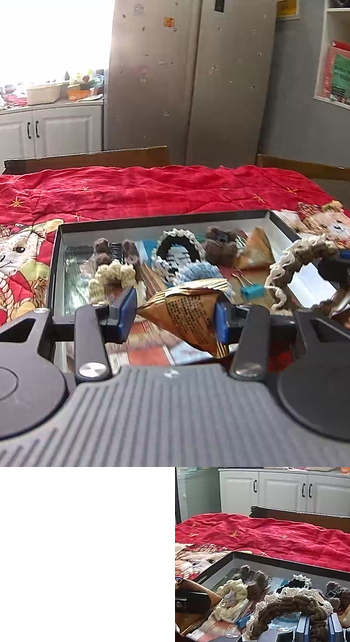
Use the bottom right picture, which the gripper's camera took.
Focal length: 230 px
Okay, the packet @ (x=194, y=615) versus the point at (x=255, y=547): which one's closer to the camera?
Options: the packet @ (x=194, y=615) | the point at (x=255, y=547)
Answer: the packet @ (x=194, y=615)
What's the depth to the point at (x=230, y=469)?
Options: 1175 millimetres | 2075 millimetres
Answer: 2075 millimetres
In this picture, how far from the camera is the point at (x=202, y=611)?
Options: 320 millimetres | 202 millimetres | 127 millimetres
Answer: 202 millimetres
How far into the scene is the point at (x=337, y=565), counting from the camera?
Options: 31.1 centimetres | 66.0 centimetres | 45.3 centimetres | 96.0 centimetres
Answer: 45.3 centimetres
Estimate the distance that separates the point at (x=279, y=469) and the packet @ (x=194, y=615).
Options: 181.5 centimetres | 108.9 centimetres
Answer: 181.5 centimetres
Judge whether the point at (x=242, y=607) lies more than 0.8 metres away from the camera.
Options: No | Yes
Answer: No
